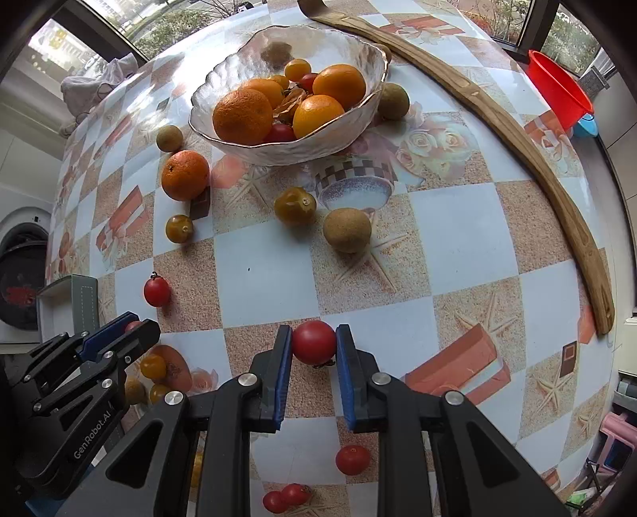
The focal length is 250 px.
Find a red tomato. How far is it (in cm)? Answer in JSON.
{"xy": [313, 338], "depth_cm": 10.9}
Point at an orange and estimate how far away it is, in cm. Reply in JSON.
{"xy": [317, 110], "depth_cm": 11.6}
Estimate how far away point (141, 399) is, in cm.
15.5
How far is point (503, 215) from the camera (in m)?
0.120
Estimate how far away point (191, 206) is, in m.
0.168
